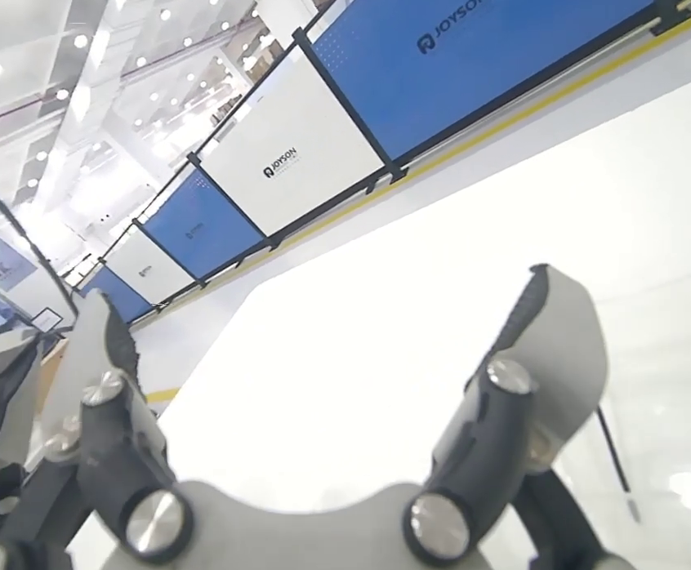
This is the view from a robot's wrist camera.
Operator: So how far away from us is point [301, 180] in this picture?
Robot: 274.8 centimetres
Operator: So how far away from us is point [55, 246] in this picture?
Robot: 570.3 centimetres
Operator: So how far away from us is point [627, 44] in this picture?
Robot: 174.2 centimetres
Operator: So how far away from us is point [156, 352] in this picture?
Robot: 294.0 centimetres
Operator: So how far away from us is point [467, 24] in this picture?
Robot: 190.6 centimetres
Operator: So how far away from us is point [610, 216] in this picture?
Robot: 29.1 centimetres
